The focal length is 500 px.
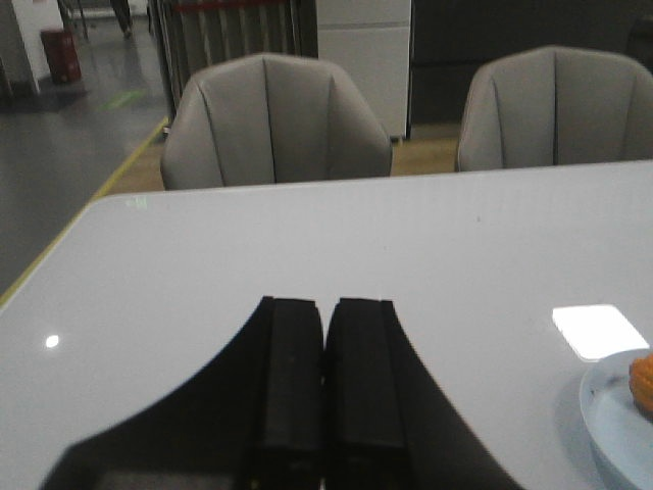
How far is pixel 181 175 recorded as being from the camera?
100.1 centimetres

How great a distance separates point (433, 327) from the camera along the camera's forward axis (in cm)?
52.6

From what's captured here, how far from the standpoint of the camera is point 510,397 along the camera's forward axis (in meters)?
0.438

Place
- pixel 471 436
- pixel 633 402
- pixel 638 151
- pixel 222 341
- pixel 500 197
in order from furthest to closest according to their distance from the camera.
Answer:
pixel 638 151 > pixel 500 197 > pixel 222 341 > pixel 633 402 > pixel 471 436

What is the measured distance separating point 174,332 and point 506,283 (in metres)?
0.381

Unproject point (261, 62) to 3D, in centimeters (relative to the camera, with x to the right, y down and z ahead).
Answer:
(-14.6, -35.5, 111.9)

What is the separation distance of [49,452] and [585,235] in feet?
2.163

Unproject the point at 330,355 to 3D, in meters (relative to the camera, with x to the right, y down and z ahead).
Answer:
(0.001, 0.027, 0.100)

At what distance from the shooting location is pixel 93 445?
6.3 centimetres

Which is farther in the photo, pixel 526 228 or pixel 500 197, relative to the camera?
pixel 500 197

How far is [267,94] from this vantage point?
1.123 m

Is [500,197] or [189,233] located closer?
[189,233]

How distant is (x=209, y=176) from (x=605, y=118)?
82.9 cm

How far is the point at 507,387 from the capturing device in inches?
17.66

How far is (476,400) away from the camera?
436 millimetres

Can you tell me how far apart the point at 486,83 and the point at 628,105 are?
0.285m

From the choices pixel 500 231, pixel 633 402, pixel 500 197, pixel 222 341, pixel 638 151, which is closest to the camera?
pixel 633 402

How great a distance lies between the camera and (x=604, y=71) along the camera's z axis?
1027 millimetres

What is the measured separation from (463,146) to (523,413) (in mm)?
649

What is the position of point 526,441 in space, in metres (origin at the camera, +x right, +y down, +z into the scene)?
(0.157, 0.173, 0.398)

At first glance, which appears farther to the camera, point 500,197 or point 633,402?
point 500,197

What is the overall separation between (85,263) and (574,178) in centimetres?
77.9

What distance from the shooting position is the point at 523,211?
75.4 centimetres
